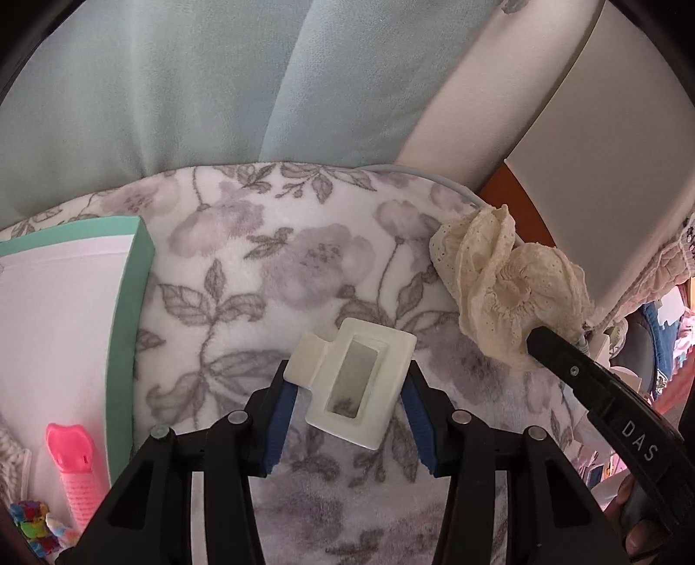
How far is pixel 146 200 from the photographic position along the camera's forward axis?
0.508 feet

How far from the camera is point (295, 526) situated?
0.096m

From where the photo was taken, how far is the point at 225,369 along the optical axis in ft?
0.412

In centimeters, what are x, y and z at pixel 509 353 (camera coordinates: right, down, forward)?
(9.3, 3.1, 13.0)

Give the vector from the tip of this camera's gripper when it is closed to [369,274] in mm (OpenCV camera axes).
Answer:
(16, -51, 44)

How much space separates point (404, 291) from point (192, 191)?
0.571 ft

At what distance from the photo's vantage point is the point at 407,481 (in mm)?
119

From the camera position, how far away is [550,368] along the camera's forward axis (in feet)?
0.374

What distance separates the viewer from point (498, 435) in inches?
2.68

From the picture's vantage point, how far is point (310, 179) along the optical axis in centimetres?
20.2

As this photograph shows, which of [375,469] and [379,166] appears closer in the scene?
[375,469]

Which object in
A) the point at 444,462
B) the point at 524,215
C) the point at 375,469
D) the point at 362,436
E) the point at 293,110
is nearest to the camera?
the point at 444,462

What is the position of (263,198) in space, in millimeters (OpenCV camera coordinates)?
(-61, -74, 181)

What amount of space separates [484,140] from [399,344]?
0.260 m

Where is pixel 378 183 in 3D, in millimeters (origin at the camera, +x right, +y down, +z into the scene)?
(29, -102, 219)

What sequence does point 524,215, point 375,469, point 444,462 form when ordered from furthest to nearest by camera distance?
point 524,215
point 375,469
point 444,462

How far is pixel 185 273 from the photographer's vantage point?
0.467ft

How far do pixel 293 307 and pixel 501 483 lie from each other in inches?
7.10

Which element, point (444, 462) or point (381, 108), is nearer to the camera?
point (444, 462)

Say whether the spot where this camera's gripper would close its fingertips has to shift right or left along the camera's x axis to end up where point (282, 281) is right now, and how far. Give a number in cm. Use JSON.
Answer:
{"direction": "left", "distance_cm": 3.8}

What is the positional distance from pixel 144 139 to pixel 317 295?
7.11 inches

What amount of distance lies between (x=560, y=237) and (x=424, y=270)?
14.2 cm

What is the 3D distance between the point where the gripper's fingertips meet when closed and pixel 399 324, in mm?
50

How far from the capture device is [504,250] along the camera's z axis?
13.3cm

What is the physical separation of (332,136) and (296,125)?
3.2 cm

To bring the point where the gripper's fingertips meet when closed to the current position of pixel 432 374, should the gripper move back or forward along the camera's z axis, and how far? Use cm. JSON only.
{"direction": "forward", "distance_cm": 2.2}

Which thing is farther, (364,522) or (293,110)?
(293,110)
